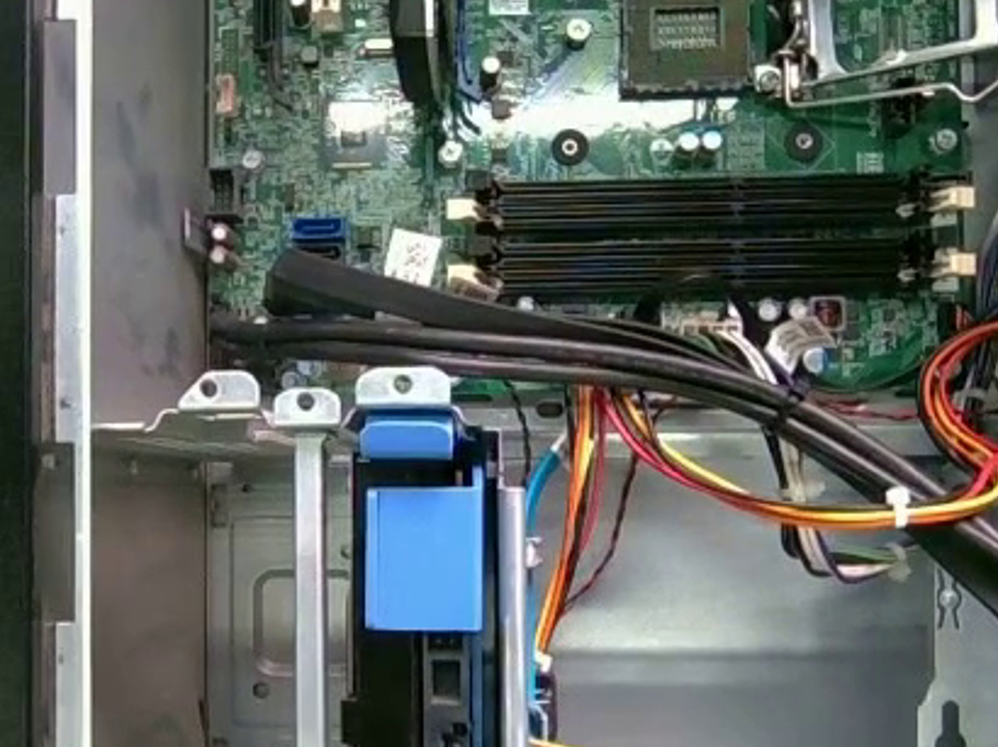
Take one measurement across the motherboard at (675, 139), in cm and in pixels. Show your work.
True span ≈ 24.2 cm
Endpoints: (212, 139), (962, 139)
Apparent span = 962 − 212 = 750 px
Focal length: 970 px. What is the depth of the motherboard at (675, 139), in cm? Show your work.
Depth = focal length × true span ÷ apparent span = 970 × 24.2 ÷ 750 = 31.3 cm
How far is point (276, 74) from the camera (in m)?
0.320
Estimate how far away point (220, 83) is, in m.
0.320
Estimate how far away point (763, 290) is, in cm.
30.3
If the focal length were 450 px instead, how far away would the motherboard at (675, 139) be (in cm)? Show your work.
Depth = focal length × true span ÷ apparent span = 450 × 24.2 ÷ 750 = 14.5 cm
